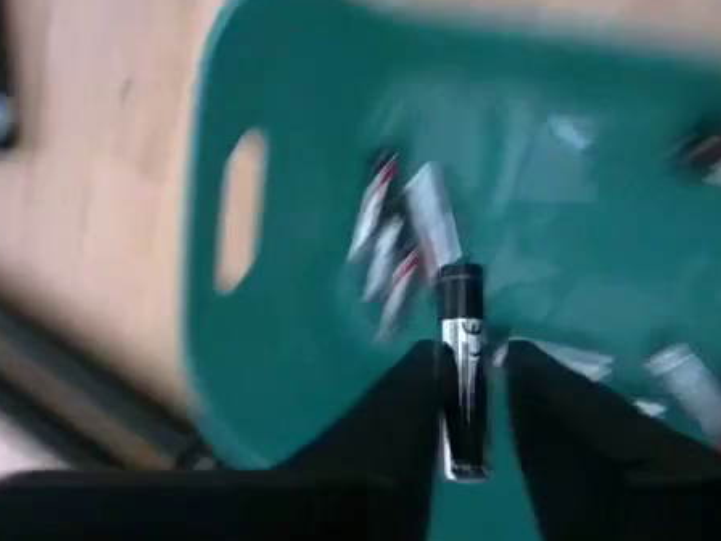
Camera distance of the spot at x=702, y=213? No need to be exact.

161 mm

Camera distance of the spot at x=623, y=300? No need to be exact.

178 mm

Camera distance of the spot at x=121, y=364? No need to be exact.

314 mm

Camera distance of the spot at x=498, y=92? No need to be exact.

183 mm

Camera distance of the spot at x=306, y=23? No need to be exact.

146 mm

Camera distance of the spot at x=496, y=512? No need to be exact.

171 mm

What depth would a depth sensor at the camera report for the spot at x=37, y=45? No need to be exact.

286 mm

